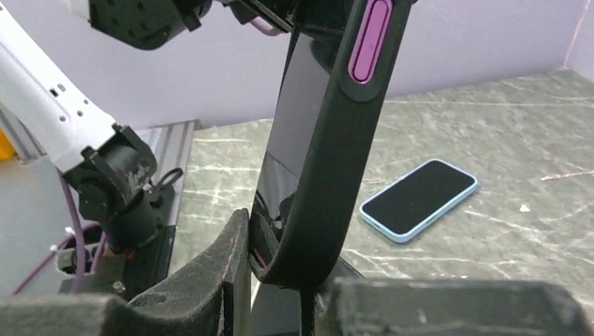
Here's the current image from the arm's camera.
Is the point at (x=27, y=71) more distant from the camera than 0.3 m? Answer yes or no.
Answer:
yes
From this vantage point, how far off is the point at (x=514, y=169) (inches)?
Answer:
21 in
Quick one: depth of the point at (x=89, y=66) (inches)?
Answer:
27 in
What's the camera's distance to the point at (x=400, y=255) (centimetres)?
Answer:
46 cm
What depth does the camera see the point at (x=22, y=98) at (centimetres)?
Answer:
39 cm
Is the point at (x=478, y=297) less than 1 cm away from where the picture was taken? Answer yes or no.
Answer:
no
